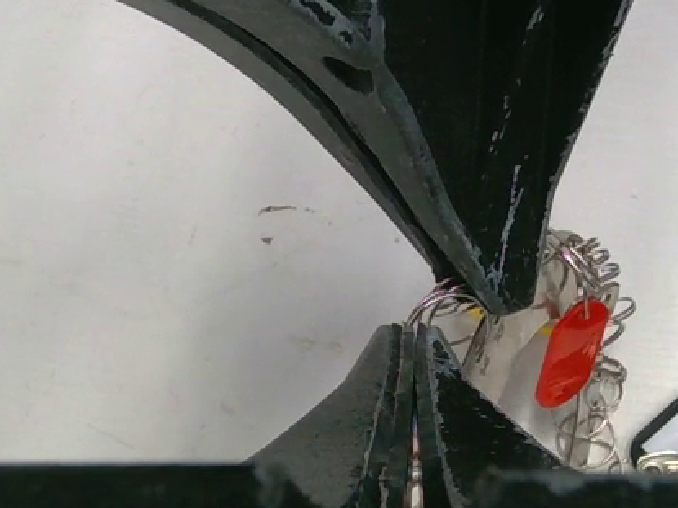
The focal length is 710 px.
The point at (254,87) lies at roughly 37.1 cm from the camera.
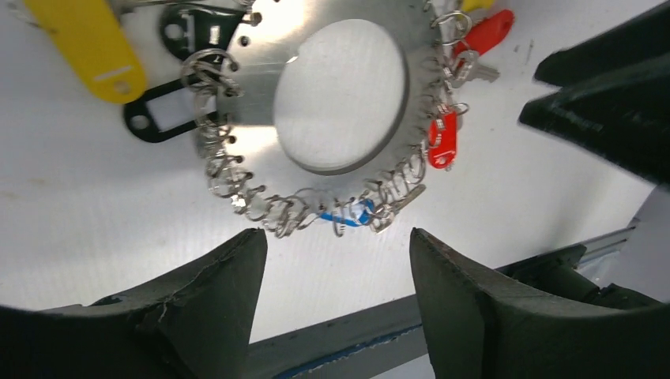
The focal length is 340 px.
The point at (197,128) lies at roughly 17.2 cm from the camera.
